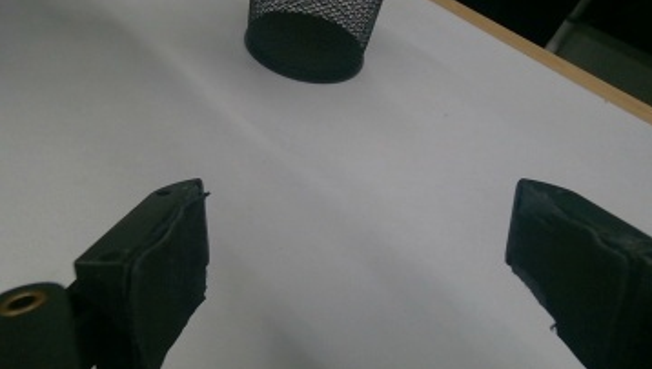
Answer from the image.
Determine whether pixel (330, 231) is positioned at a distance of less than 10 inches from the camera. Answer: yes
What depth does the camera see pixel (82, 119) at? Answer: 188 millimetres.
